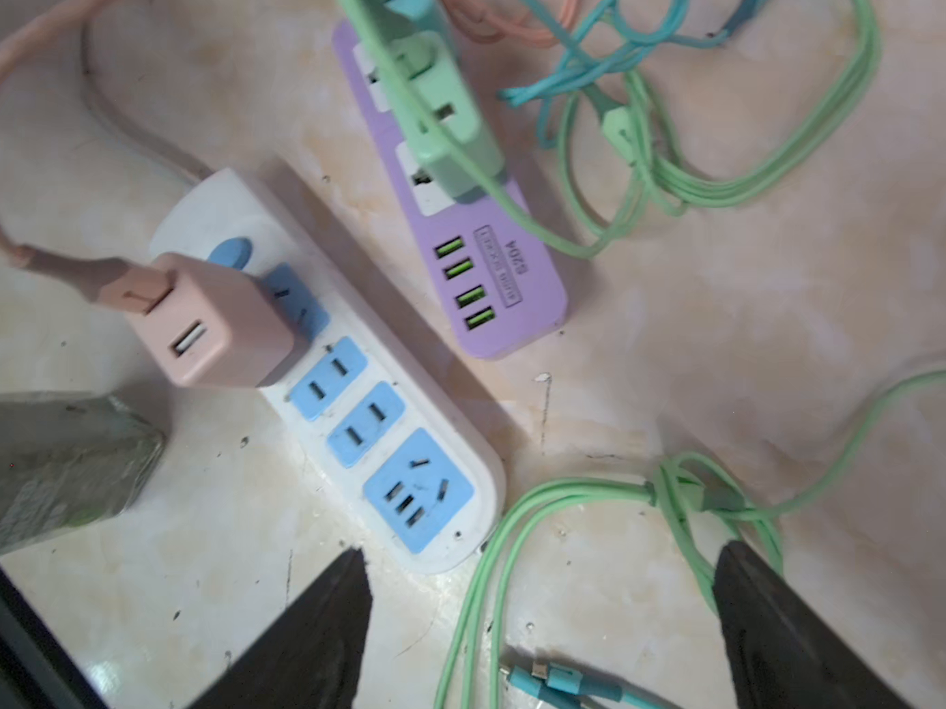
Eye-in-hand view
The horizontal and vertical correction to target the pink plug near (218,323) is 103 mm to the left and 16 mm up.
The forward offset of the pink plug near (218,323) from the gripper's fingertips along the gripper's pointing direction is 71 mm.
To center on the white power strip near (209,209), the arm must translate left.
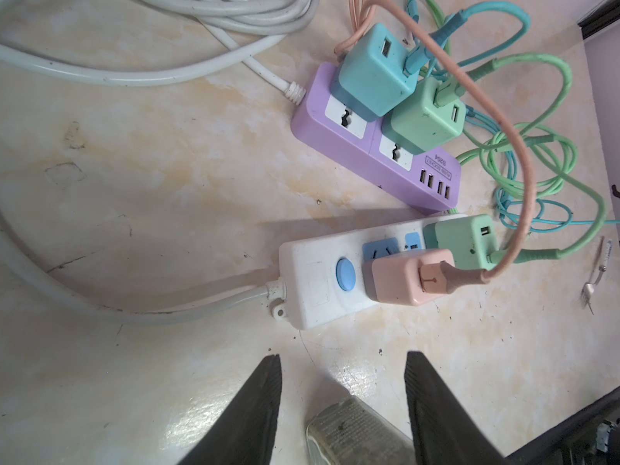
The horizontal and vertical correction to target the purple strip near (348,148) is 8 mm to the right and 46 mm up.
The forward offset of the purple strip near (348,148) from the gripper's fingertips along the gripper's pointing direction is 135 mm.
To center on the white strip near (311,282), the arm must translate left.
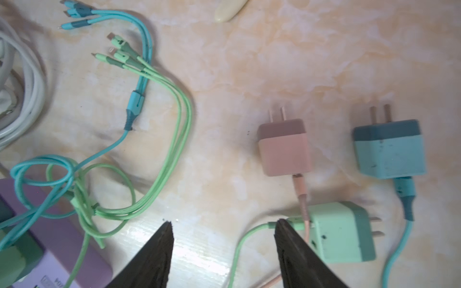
The horizontal and vertical correction to target the mint-green cube plug near (341,231) is 102 mm to the right and 42 mm down.
The forward offset of the mint-green cube plug near (341,231) from the gripper's fingertips along the gripper's pointing direction is 26 mm.
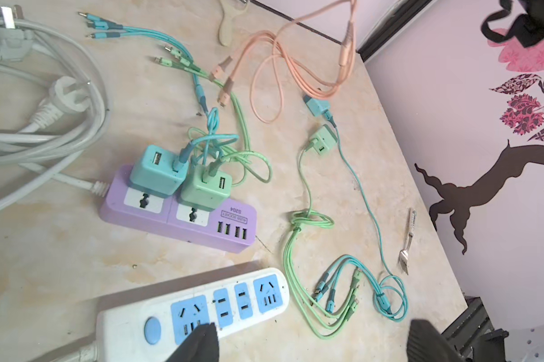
The forward offset of the white power strip near (127,332) from the gripper's fingertips along the gripper's pointing direction is 105 mm.
